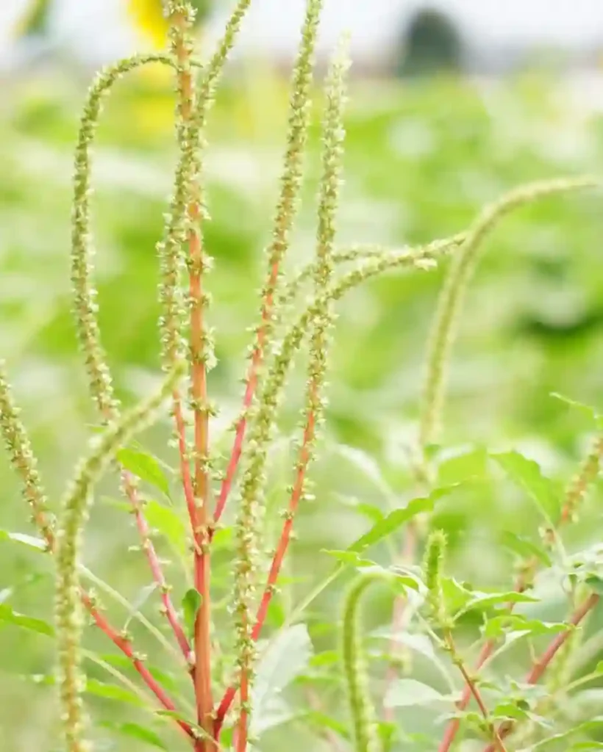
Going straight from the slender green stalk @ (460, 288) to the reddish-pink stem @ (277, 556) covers 20.2 centimetres.
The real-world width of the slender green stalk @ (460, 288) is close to 1.3 centimetres.
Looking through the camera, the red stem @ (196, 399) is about 91.5 centimetres away.
